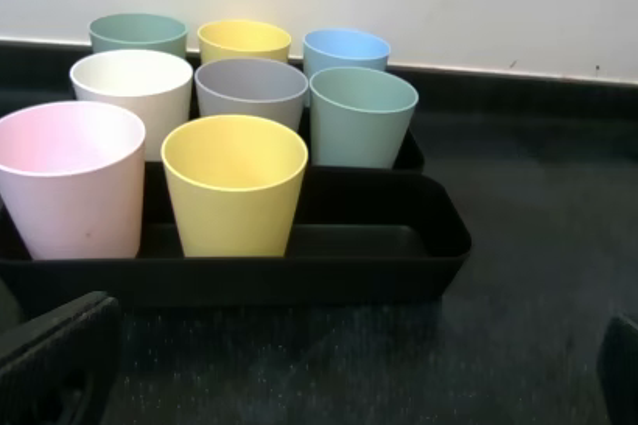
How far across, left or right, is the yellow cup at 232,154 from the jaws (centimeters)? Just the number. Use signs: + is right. -7.4
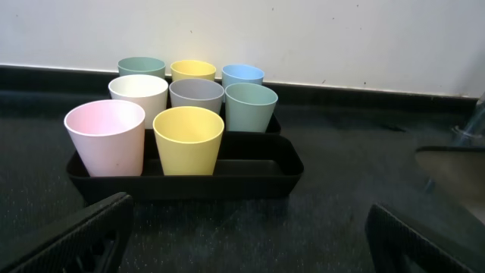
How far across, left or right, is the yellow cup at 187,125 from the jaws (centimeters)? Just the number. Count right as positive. -7.4
